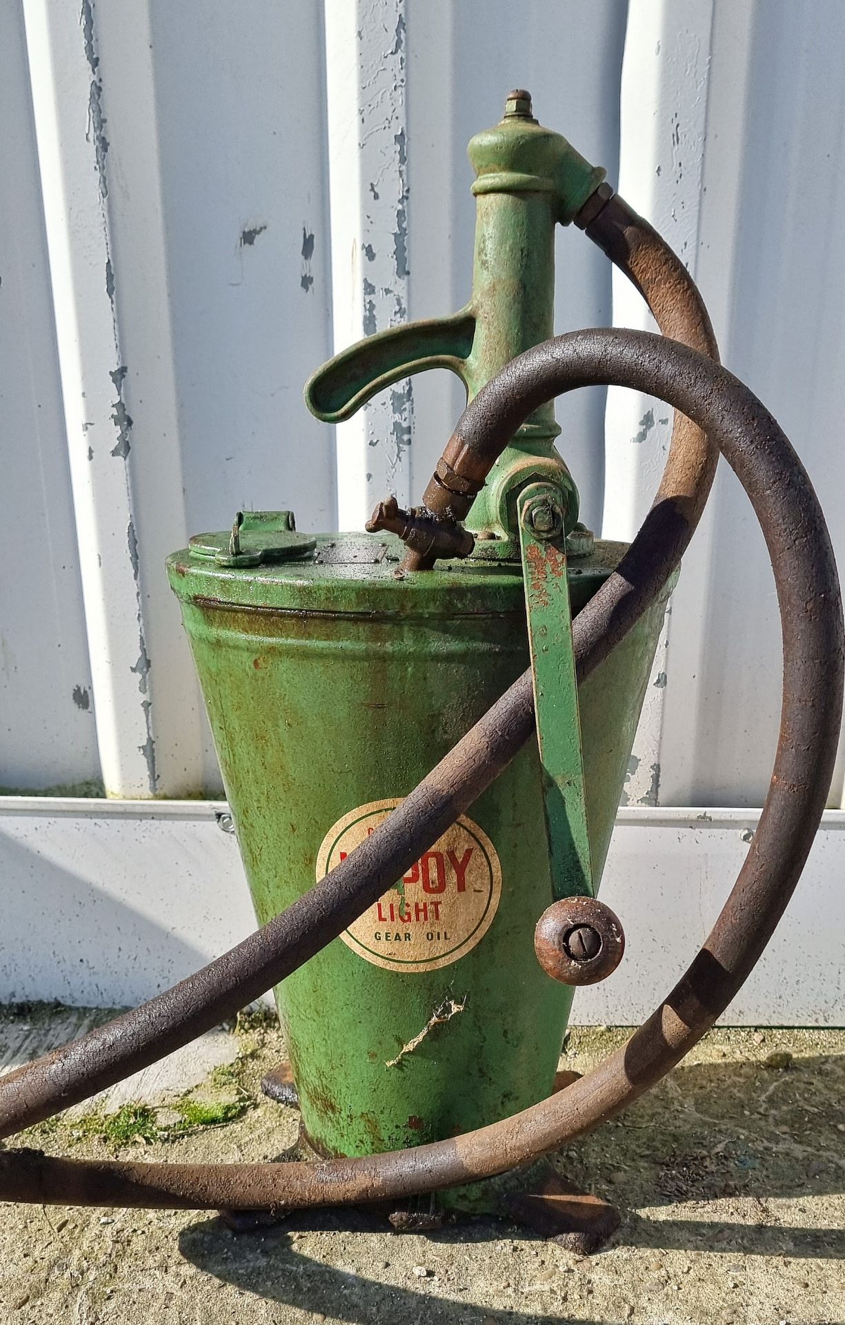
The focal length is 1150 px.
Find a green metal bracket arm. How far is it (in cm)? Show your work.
Pixel: (557, 686)
Edge pixels: (537, 484), (572, 894)
Apparent size = √((572 − 537)² + (894 − 484)²) = 411 px
Real size ≈ 23.4 cm
Depth = focal length × real size ÷ apparent size = 1150 × 23.4 ÷ 411 = 65.5 cm
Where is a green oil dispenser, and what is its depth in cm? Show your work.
Pixel: (407, 695)
Edge pixels: (391, 1149), (518, 92)
Apparent size = √((518 − 391)² + (1149 − 92)²) = 1065 px
Real size ≈ 70.2 cm
Depth = focal length × real size ÷ apparent size = 1150 × 70.2 ÷ 1065 = 75.8 cm
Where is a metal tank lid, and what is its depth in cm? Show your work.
Pixel: (350, 571)
Edge pixels: (167, 563), (596, 587)
Apparent size = √((596 − 167)² + (587 − 563)²) = 430 px
Real size ≈ 27.3 cm
Depth = focal length × real size ÷ apparent size = 1150 × 27.3 ÷ 430 = 73.0 cm
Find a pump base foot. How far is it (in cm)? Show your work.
Pixel: (563, 1212)
Edge pixels: (506, 1192), (614, 1231)
Apparent size = √((614 − 506)² + (1231 − 1192)²) = 115 px
Real size ≈ 8.5 cm
Depth = focal length × real size ÷ apparent size = 1150 × 8.5 ÷ 115 = 85.0 cm
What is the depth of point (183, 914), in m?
1.143
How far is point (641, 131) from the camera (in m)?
1.002
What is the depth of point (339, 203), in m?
1.023
